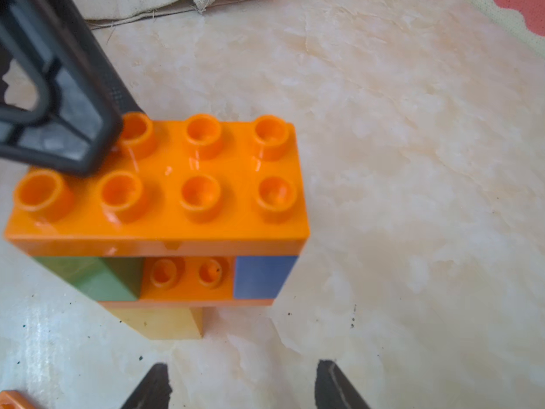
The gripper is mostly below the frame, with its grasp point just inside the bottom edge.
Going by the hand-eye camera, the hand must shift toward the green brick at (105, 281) up.
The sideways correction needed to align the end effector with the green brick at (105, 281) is 40mm to the left.
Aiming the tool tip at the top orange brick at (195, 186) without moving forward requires 10mm to the left and 64mm up.
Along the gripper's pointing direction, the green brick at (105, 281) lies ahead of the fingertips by 5mm.
